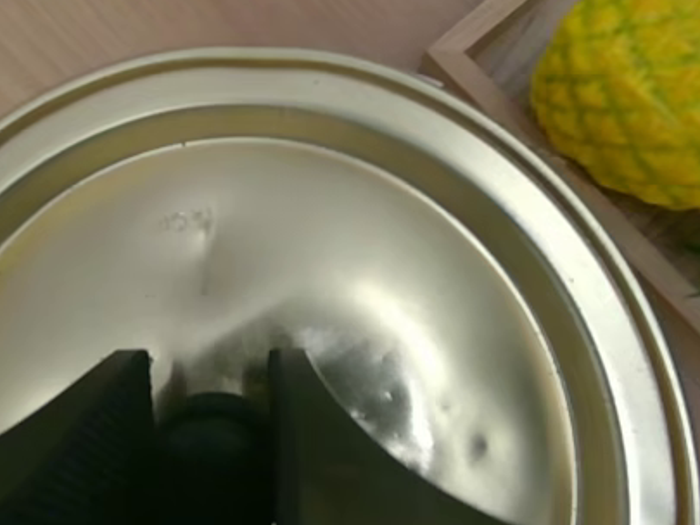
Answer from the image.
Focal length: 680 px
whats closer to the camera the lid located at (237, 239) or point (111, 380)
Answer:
Point (111, 380).
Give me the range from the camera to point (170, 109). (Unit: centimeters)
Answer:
13.9 cm.
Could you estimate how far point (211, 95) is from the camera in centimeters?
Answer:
13.9 cm.
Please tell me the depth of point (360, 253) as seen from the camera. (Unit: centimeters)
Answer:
14.1 cm.
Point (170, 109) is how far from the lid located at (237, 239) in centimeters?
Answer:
3.2 cm.
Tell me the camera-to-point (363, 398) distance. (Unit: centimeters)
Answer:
13.7 cm.
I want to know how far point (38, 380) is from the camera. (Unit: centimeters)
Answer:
13.6 cm.
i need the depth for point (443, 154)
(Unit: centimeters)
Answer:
14.3 cm.
